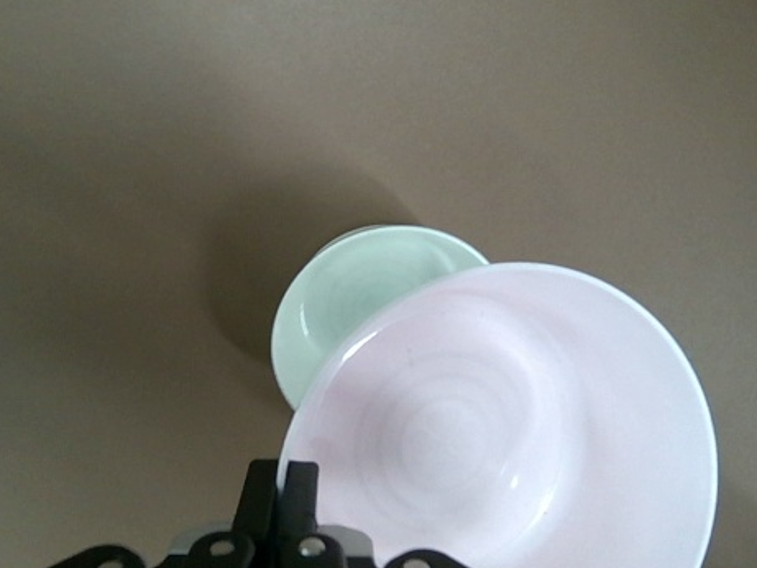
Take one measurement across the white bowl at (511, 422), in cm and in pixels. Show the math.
True span ≈ 10.6 cm
Edges: (326, 364), (714, 502)
Apparent span = sqrt((714 - 326)^2 + (502 - 364)^2) = 412 px
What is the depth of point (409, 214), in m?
0.339
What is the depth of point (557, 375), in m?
0.193
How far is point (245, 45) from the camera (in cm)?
30.6
